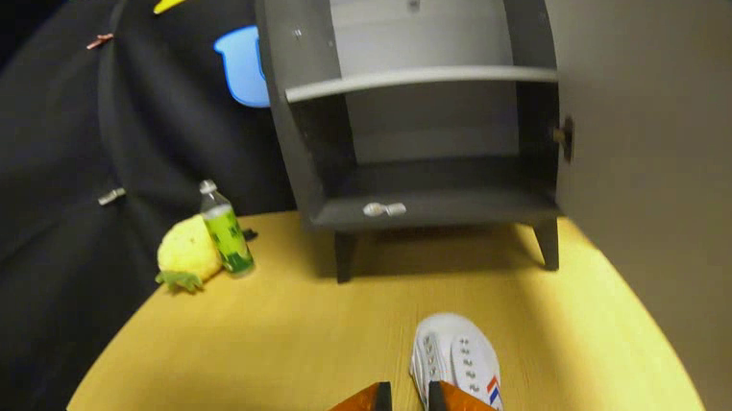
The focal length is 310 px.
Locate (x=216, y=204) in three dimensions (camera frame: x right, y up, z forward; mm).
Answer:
(-243, 11, 474)

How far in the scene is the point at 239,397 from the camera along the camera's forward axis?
0.270 meters

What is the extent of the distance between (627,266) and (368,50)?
1.888ft

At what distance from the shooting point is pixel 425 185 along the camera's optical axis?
1.522 feet

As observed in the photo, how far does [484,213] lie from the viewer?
1.142ft

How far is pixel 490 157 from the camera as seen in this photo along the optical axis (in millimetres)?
572

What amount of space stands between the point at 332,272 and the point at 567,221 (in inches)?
17.24

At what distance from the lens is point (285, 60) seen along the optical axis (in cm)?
33.8

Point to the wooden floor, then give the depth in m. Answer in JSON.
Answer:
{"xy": [285, 349], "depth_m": 0.336}

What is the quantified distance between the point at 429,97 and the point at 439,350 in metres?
0.503

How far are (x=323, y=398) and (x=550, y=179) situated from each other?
42.6 cm

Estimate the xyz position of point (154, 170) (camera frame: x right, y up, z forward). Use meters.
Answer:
(-0.591, 0.139, 0.731)

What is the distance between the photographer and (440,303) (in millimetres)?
369

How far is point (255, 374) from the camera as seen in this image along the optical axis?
30.0 cm

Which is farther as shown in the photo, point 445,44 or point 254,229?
point 254,229

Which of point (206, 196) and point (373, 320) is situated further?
point (206, 196)

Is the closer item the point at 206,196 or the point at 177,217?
the point at 206,196

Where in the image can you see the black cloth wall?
(64, 224)

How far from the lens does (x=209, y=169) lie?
2.454 feet
